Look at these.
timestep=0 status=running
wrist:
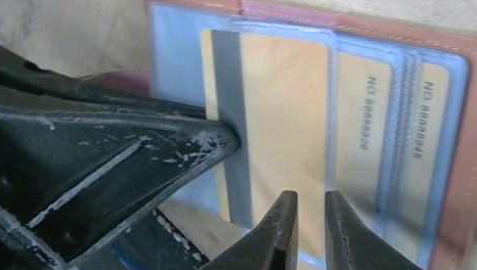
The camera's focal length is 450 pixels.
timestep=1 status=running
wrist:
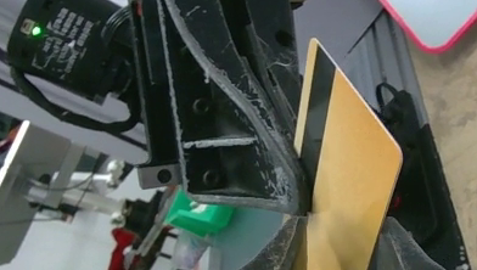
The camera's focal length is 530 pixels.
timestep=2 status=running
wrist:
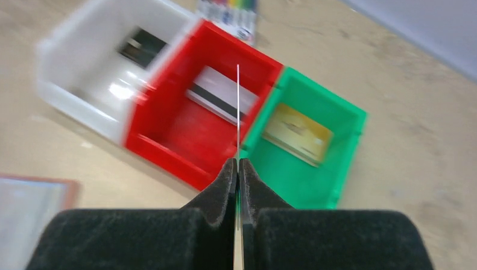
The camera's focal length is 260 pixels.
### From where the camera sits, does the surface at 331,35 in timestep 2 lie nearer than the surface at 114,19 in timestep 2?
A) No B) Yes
A

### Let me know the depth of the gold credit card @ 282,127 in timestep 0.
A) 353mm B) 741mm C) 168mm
C

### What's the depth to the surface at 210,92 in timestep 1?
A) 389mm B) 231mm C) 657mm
B

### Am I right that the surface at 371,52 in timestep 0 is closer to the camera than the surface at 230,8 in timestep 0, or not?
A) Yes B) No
A

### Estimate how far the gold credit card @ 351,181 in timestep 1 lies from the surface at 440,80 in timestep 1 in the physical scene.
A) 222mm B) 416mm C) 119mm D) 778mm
B

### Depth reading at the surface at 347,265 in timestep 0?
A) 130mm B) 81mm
B

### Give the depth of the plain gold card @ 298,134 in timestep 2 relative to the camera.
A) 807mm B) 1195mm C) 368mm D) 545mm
C

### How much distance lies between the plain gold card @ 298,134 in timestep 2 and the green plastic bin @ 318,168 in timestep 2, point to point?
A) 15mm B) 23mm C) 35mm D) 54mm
D

